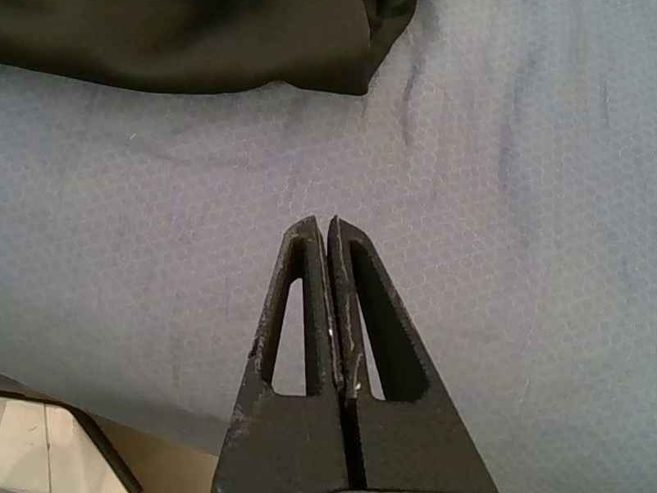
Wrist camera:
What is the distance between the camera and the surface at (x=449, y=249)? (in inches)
12.3 in.
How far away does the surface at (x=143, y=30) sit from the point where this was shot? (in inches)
11.8 in.
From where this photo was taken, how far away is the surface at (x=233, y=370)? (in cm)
30.6 cm.
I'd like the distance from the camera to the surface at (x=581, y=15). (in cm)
37.8 cm.
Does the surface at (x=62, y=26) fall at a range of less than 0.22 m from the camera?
Nope.
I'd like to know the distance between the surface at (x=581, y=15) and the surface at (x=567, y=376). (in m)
0.245 m.
